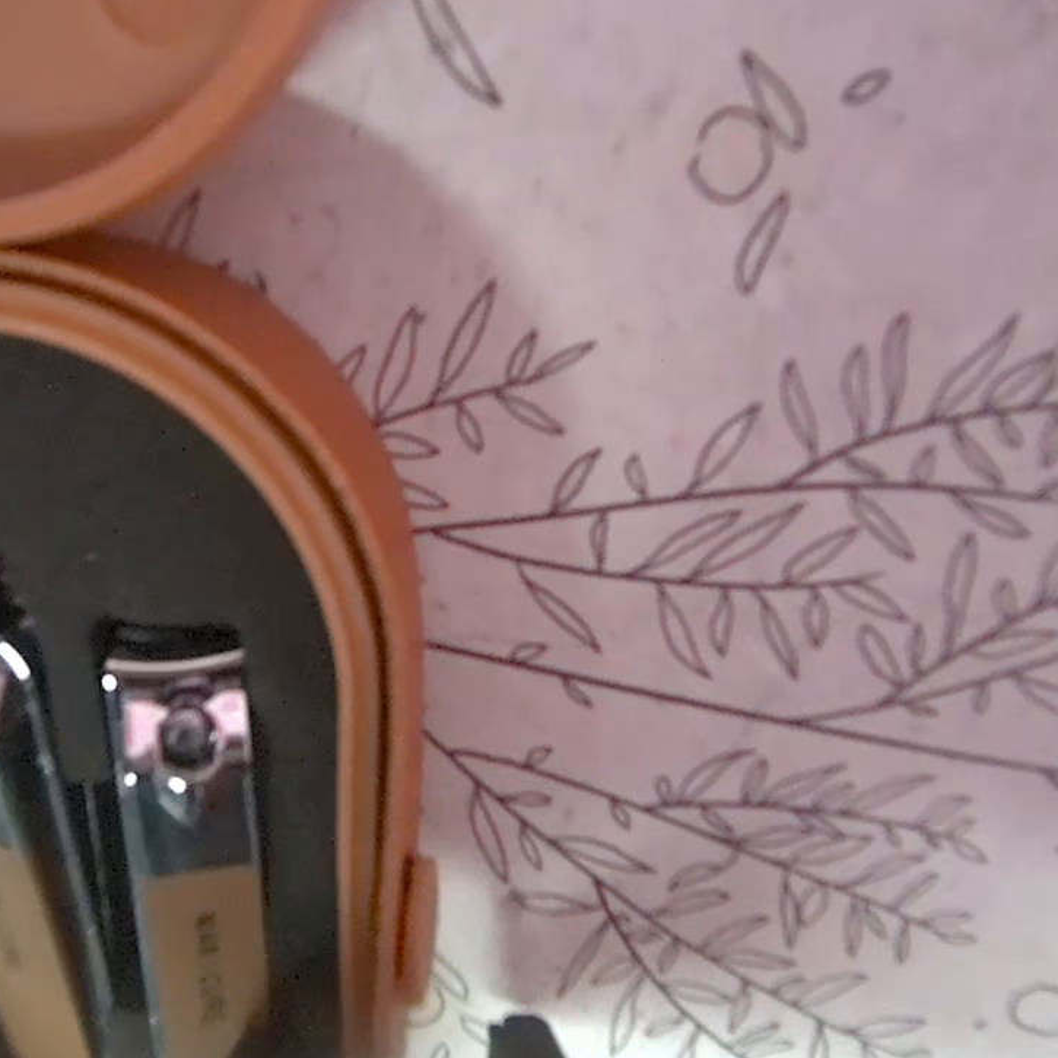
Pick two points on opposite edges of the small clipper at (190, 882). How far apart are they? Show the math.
Physical span ~ 1.2 cm
Edge pixels: (132, 888), (262, 876)
Span in the image = sqrt((262 - 132)**2 + (888 - 876)**2) = 131 px
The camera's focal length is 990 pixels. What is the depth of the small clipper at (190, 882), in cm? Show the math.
Depth = focal length * physical span / span in the image = 990 * 1.2 / 131 = 9.1 cm
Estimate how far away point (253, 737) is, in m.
0.087
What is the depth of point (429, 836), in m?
0.098
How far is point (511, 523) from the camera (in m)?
0.086
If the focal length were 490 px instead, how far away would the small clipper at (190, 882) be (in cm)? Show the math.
Depth = focal length * physical span / span in the image = 490 * 1.2 / 131 = 4.5 cm
